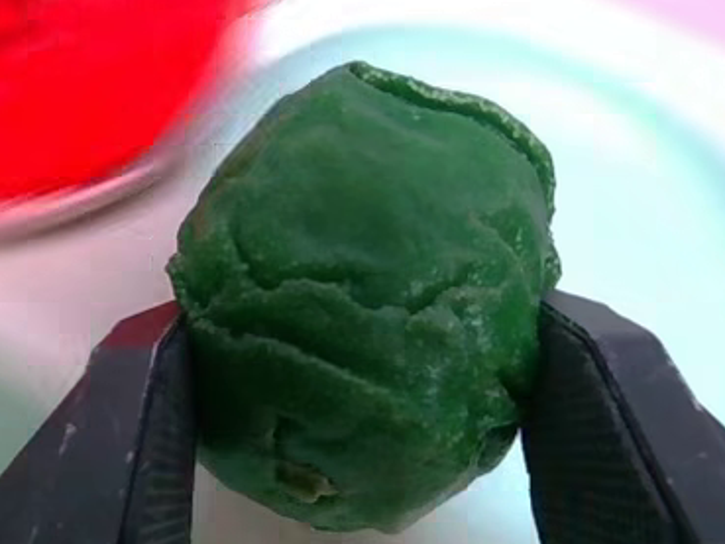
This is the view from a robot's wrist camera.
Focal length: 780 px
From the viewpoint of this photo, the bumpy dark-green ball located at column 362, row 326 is 76 mm away.
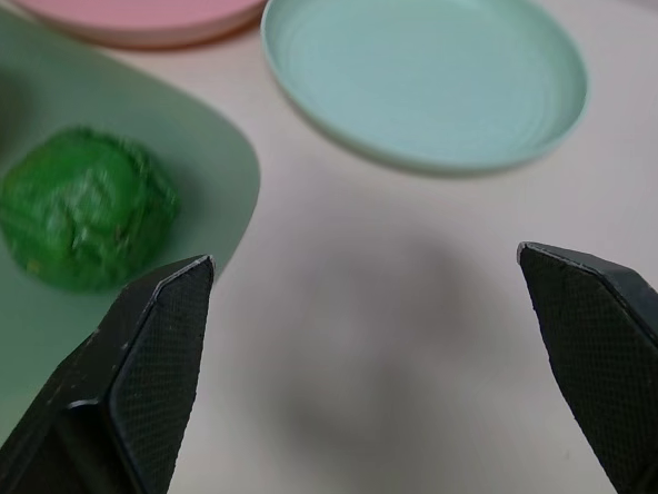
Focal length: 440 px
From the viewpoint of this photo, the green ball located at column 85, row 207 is 148 mm away.
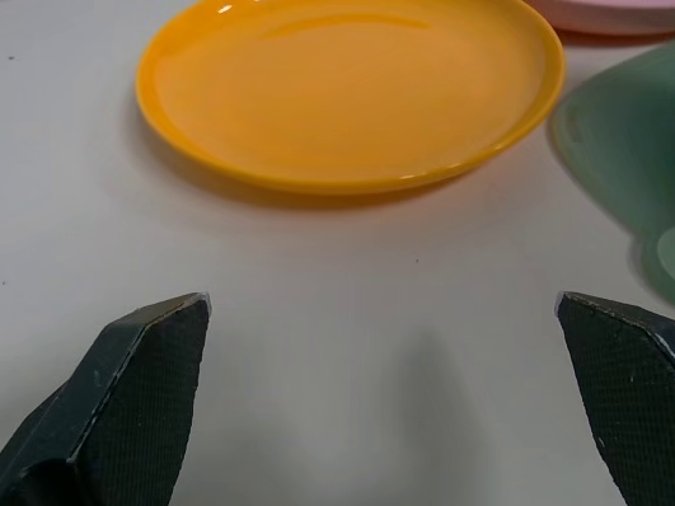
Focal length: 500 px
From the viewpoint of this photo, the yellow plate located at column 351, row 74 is 258 mm away.
